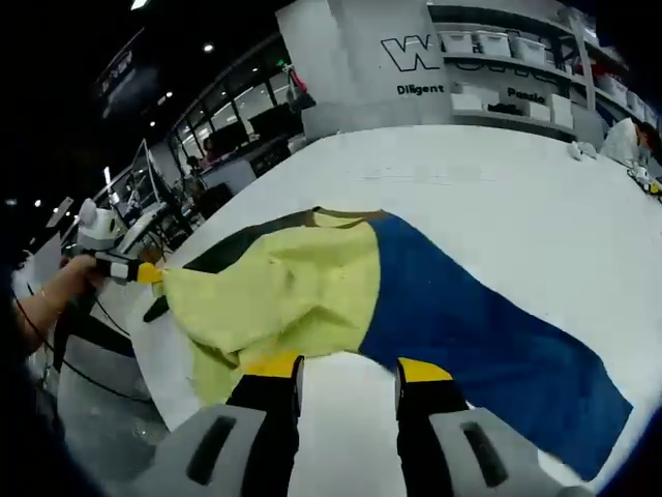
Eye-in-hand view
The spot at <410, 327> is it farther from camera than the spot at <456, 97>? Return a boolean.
False

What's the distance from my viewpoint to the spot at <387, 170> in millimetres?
463

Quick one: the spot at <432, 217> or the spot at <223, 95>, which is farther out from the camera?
spot at <223, 95>

